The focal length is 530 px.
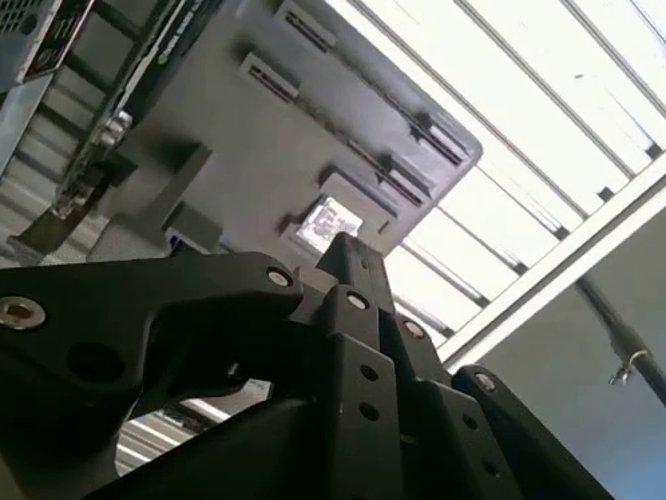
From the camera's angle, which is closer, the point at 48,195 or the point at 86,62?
the point at 86,62

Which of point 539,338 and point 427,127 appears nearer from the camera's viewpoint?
point 427,127

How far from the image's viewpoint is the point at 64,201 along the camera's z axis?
0.959ft

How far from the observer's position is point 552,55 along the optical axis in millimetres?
331

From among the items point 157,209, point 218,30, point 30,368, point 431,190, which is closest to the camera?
point 30,368

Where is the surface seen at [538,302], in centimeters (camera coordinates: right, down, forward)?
(16.3, 4.2, 41.6)

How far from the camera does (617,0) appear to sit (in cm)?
31.7

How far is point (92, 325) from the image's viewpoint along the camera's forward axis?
0.07 m

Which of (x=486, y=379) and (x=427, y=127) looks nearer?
(x=486, y=379)

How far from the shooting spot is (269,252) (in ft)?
1.28

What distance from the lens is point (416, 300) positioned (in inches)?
16.48

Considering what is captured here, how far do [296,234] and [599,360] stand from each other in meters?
0.72

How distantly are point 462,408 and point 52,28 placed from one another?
29.4 cm

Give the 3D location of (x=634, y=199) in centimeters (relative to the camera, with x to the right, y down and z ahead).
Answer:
(21.6, -3.6, 37.8)

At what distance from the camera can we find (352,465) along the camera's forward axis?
6.8cm

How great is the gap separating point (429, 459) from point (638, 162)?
352mm

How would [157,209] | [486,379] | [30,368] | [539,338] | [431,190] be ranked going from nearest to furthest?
[30,368] < [486,379] < [157,209] < [431,190] < [539,338]

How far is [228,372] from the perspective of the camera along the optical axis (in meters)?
0.10

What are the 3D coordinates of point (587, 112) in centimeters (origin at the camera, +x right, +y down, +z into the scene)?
(16.6, -8.9, 34.8)

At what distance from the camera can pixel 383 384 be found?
90 millimetres

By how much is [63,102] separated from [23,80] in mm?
53

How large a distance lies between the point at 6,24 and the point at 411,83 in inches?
8.49

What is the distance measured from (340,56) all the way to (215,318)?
26.2cm
